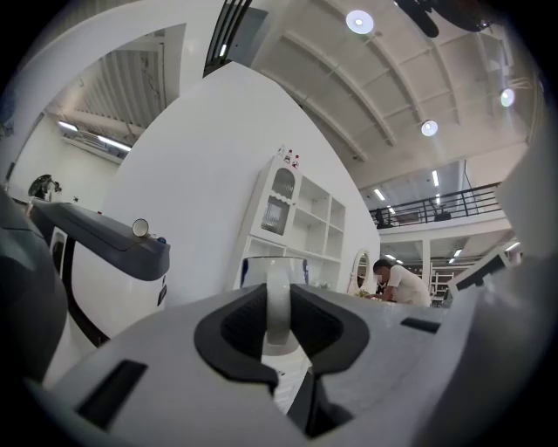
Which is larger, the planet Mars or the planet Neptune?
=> Neptune is much larger than Mars.
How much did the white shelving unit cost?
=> The photo can't tell me that.
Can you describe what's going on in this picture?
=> A wide-angle view past a black gripper shows a bright white room with a tall shelving unit against the wall, a person in a light top leaning forward, and a railed upper level in the background.
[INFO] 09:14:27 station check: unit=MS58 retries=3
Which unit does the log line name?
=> MS58
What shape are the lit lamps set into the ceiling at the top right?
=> Round
How far into the scene is the spot located at (x=276, y=306), counting from the camera (metres)?
=> 0.09 m.
